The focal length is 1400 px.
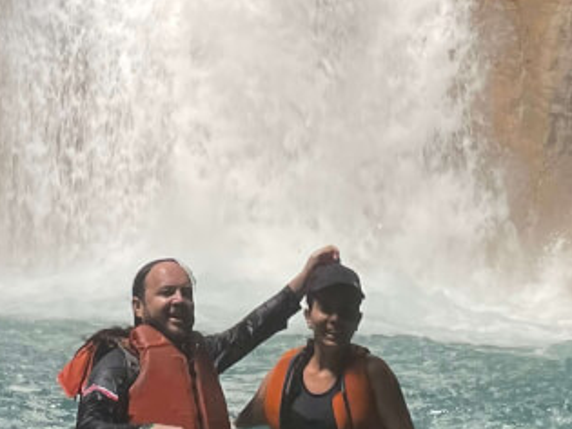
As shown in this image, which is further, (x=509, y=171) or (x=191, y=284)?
(x=509, y=171)

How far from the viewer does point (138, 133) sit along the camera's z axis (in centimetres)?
1544

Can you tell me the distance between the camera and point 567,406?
25.1ft

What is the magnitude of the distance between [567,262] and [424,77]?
256 centimetres

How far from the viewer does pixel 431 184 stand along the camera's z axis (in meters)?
14.9

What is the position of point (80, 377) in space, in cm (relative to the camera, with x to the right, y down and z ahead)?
(-80, 64, 546)

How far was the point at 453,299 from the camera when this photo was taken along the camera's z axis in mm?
13549

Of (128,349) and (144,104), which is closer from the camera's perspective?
(128,349)

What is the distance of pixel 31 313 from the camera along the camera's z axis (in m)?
11.6

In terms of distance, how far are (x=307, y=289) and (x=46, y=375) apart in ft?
11.0

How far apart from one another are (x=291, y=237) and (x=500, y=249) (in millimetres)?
2228

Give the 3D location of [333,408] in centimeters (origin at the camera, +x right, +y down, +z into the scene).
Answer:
(19, 76, 553)

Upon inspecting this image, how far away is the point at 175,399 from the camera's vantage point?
17.5ft

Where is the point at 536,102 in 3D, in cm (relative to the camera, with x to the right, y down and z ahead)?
(257, -114, 1451)

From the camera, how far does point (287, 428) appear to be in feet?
18.5

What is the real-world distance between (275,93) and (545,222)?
3275 millimetres

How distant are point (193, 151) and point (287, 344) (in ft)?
17.9

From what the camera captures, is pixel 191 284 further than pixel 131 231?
No

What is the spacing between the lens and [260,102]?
15435 mm

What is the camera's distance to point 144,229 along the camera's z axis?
15293 mm

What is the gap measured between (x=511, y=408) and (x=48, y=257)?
28.5ft
